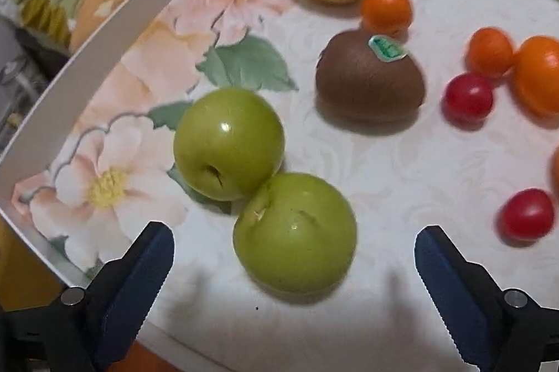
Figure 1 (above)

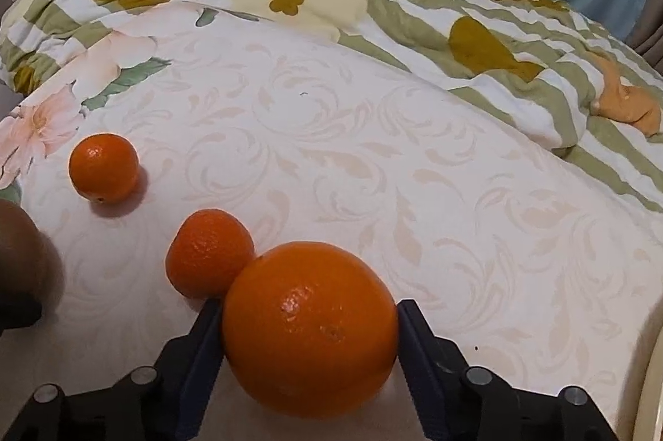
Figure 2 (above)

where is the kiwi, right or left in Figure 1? Right
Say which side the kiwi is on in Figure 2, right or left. Left
